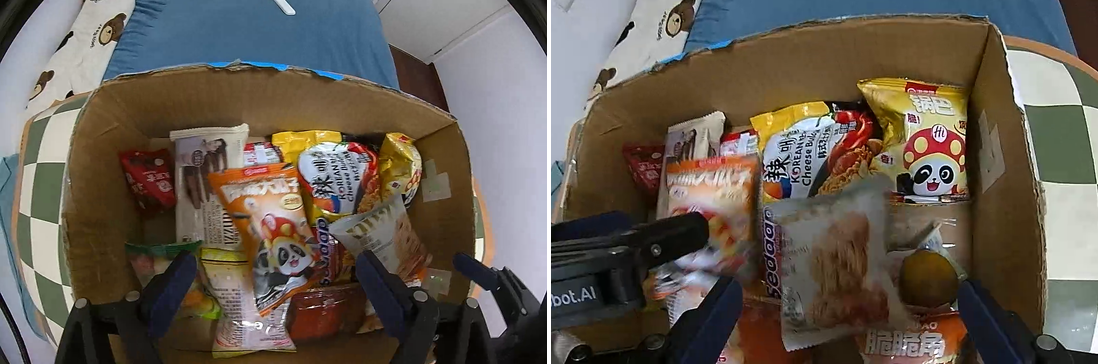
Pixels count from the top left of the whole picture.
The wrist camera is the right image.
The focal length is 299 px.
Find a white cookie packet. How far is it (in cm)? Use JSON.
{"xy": [837, 261], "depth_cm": 16.8}
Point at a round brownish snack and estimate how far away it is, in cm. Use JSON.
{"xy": [927, 275], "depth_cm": 17.4}
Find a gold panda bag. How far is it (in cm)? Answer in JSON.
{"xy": [929, 140], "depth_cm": 17.2}
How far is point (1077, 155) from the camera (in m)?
0.183
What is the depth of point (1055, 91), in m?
0.205
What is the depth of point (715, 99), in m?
0.222
